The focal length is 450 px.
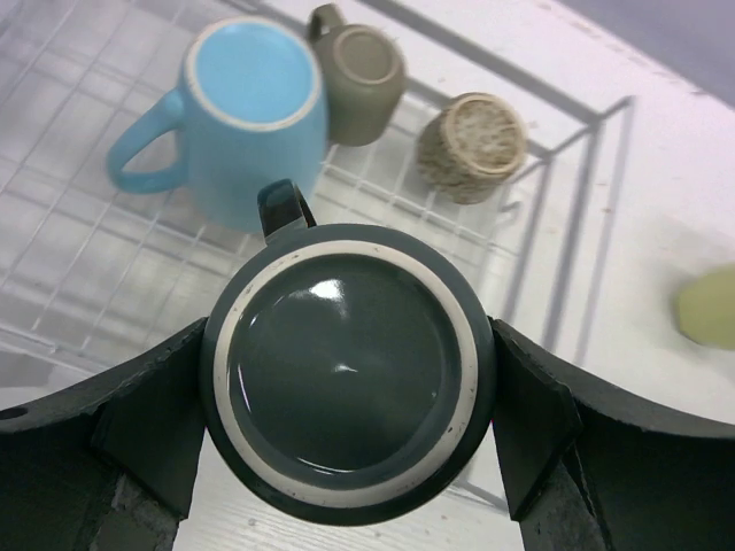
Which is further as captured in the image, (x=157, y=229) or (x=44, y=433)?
(x=157, y=229)

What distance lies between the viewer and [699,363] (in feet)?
1.37

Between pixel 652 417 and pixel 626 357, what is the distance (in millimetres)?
382

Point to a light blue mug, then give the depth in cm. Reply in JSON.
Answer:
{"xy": [247, 121], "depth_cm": 18.7}

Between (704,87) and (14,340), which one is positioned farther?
(704,87)

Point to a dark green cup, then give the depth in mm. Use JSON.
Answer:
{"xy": [349, 379], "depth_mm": 121}

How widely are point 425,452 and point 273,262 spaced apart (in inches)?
2.52

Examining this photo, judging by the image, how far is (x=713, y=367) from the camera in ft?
1.38

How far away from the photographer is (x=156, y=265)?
1.000 feet

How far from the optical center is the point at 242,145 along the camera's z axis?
189mm

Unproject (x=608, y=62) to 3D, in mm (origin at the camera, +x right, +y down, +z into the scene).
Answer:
(250, -232, 475)

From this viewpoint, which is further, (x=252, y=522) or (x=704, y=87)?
(x=704, y=87)

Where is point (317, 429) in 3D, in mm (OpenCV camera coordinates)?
(-15, 40, 118)

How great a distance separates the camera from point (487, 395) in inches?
4.70

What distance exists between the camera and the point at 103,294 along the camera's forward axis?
29.2cm

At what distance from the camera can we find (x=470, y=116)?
301 millimetres

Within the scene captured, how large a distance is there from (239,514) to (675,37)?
64.5 cm

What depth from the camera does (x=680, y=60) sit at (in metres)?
0.52

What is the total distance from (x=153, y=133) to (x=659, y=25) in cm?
56.0
